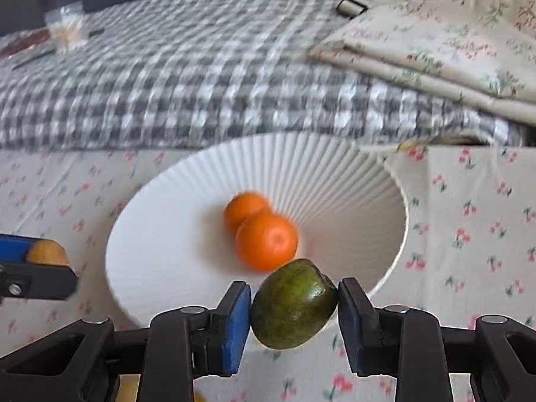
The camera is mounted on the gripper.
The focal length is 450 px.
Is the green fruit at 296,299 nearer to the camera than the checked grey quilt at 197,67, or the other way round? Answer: The green fruit.
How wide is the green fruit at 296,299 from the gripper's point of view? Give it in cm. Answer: 2.9 centimeters.
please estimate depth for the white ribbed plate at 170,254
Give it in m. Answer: 0.322 meters.
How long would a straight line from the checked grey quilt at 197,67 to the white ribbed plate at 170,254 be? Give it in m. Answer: 0.260 meters.
